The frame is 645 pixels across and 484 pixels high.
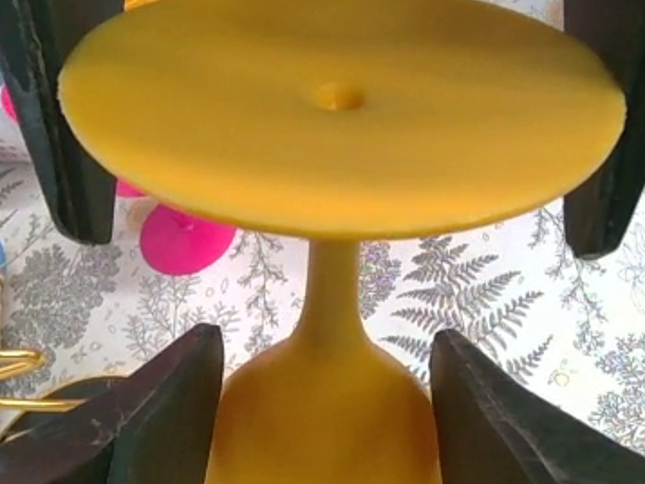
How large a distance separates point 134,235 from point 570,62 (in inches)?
18.13

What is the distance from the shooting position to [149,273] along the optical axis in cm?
50.3

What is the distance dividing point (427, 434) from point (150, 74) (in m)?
0.078

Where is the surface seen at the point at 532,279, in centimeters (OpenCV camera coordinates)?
(12.9, 2.3, 43.1)

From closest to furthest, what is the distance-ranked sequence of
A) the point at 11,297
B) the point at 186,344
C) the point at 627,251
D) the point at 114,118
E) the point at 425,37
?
the point at 114,118 < the point at 425,37 < the point at 186,344 < the point at 627,251 < the point at 11,297

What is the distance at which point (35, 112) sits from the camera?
0.310 feet

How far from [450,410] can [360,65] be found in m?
0.060

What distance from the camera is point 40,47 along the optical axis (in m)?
0.091

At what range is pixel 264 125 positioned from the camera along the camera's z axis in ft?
0.282

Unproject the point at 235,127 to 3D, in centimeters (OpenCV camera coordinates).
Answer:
(-1.0, -1.4, 8.5)

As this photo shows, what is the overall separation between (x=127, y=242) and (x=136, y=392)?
0.435 m

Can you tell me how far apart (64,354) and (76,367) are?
0.051 ft

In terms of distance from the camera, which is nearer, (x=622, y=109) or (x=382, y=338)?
(x=622, y=109)

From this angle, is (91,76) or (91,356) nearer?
(91,76)

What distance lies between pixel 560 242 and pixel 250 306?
20.5 cm

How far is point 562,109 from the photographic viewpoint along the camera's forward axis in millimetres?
89

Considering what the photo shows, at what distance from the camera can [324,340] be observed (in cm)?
12.2

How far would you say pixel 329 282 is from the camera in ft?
0.382

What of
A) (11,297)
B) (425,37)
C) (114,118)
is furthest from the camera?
(11,297)

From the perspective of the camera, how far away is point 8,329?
19.92 inches

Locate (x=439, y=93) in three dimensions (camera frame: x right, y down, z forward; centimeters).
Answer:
(1.6, -2.0, 9.3)

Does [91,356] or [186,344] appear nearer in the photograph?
[186,344]

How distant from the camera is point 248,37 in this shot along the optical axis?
0.104 meters
